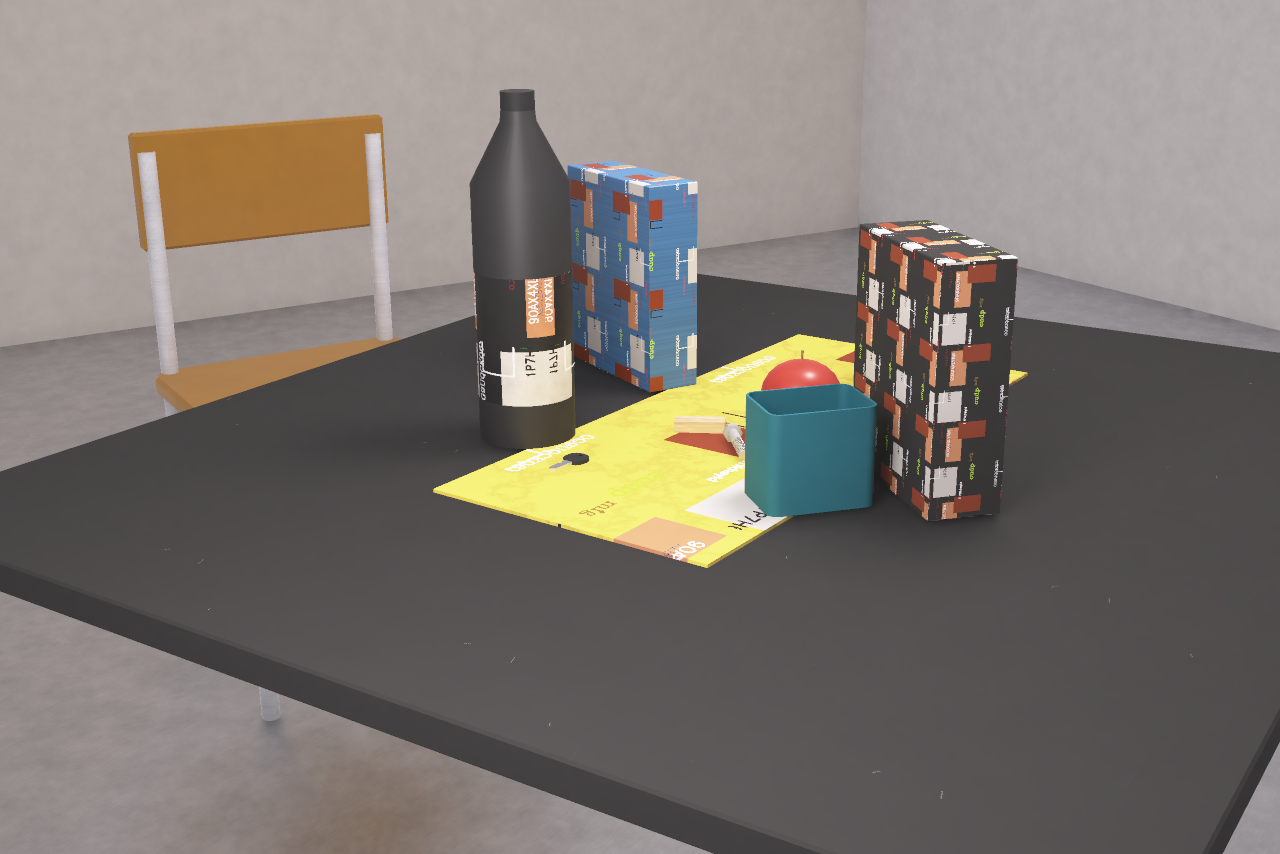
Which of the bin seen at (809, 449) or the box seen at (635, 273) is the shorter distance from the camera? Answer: That would be the bin.
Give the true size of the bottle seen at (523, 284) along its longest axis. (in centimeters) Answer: It comes to about 31 centimeters.
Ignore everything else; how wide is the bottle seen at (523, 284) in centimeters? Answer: I'd say 9 centimeters.
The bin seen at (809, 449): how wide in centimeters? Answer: My estimate is 10 centimeters.
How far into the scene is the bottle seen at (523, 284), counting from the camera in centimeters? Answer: Estimated at 132 centimeters.
